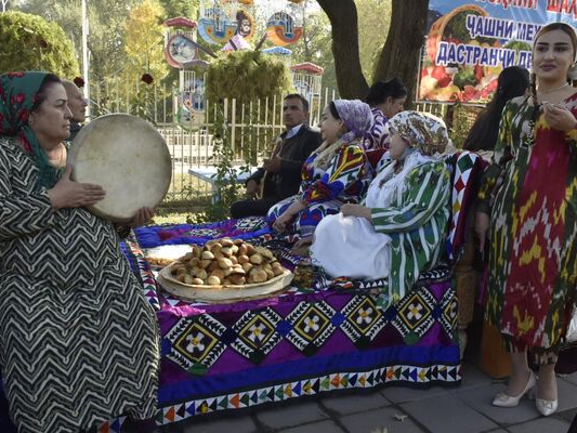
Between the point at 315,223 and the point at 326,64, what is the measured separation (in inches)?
1796

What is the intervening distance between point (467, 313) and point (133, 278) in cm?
209

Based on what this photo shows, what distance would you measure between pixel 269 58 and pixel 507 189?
10.8 m

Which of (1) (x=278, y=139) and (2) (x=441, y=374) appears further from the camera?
(1) (x=278, y=139)

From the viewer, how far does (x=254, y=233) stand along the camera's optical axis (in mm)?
4363

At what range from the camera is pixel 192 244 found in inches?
163

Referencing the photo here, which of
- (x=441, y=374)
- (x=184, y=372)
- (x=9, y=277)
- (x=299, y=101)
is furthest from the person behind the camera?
(x=299, y=101)

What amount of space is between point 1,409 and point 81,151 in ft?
3.97

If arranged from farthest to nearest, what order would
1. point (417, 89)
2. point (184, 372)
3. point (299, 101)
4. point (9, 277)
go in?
1. point (417, 89)
2. point (299, 101)
3. point (184, 372)
4. point (9, 277)

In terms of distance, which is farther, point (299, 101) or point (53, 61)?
point (53, 61)

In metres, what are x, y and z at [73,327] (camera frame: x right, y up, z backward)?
(-0.86, -0.45, -2.17)

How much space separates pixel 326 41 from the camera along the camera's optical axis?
43753mm

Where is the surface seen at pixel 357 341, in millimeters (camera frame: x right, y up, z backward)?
(401, -725, -3170)

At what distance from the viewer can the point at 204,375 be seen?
9.26 feet

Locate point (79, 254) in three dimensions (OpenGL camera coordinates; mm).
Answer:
(-876, -161, -2269)

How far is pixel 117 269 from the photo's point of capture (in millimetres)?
2387

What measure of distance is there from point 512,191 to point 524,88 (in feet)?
4.16

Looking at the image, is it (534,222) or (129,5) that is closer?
(534,222)

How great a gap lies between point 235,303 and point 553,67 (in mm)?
2071

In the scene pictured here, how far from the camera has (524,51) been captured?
31.0 ft

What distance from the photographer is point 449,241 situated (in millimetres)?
3343

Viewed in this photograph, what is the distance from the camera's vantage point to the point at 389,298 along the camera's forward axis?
313 centimetres

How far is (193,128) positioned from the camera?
32.9 ft
